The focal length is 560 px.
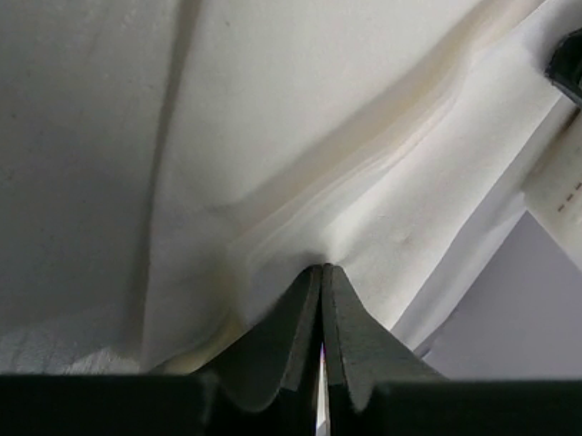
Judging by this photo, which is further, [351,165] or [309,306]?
[351,165]

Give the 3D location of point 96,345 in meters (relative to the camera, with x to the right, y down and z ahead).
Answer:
(-0.037, 0.024, 0.105)

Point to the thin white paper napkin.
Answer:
[464, 189]

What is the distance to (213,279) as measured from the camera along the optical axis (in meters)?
0.121

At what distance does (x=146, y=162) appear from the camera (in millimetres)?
86

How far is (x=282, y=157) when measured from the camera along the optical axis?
4.55 inches

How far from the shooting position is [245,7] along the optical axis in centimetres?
8.2

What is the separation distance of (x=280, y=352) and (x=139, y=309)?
0.121ft

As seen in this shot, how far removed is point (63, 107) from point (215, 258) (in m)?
0.054

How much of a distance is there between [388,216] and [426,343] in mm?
585

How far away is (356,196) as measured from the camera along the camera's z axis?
0.143 meters

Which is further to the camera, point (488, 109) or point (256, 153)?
point (488, 109)

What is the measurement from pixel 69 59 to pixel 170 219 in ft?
0.129

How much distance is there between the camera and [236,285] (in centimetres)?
12.6

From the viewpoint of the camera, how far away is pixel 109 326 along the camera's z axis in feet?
0.345

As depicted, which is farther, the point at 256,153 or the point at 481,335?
the point at 481,335

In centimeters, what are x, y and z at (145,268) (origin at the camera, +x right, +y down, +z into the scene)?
(-2.7, 0.9, 10.3)

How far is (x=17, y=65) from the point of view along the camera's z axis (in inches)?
2.39
